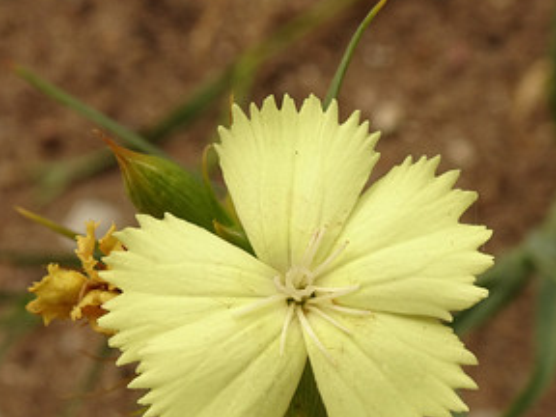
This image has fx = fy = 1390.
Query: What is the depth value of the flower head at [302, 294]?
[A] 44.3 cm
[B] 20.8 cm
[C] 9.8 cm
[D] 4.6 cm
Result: [C] 9.8 cm
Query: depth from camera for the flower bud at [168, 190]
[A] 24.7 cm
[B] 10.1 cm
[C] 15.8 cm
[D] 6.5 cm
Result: [B] 10.1 cm
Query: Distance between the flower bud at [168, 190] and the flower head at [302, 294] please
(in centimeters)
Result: 1.3 cm
